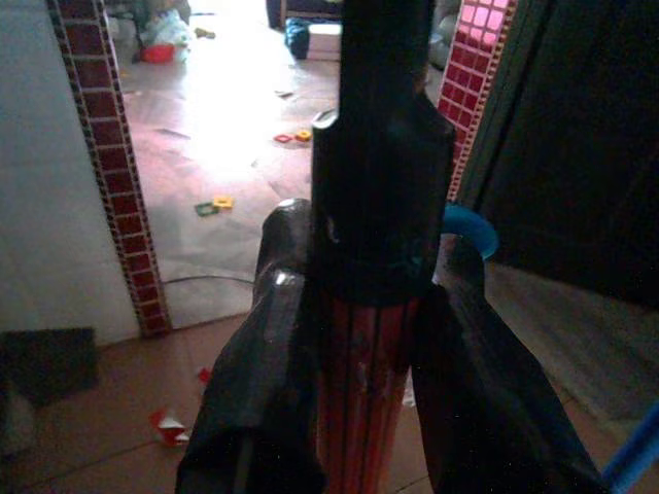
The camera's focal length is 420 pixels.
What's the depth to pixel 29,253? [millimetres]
Close to 835 mm.
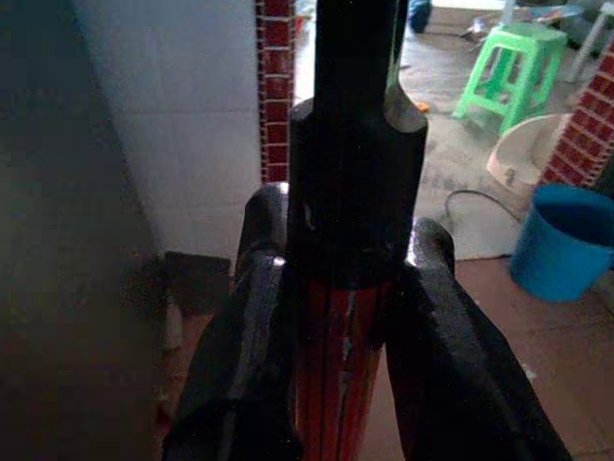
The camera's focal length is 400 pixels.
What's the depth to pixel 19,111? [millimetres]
Close to 426 mm.
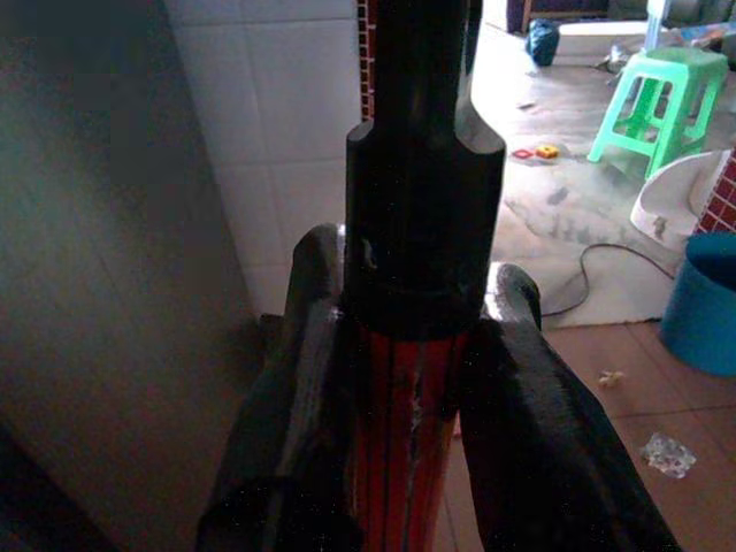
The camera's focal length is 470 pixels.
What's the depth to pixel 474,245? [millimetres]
Close to 70 mm.
